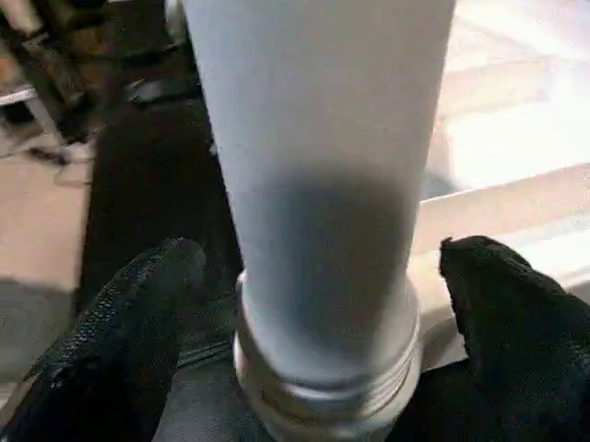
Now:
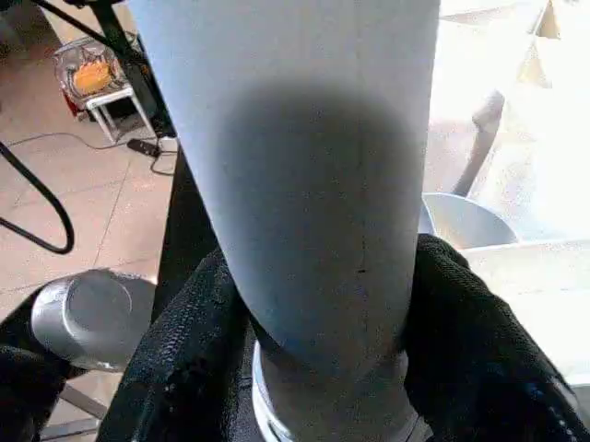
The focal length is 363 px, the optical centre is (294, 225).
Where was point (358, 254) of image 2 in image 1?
moved
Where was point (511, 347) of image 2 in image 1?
on the gripper
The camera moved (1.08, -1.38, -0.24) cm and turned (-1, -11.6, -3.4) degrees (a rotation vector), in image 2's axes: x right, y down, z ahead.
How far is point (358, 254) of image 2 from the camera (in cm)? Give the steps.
In image 1: it moved, so can't triangulate
Estimated depth ≈ 6.4 cm
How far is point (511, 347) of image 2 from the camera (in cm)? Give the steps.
In image 1: it moves with the camera, so can't triangulate
Estimated depth ≈ 6.5 cm
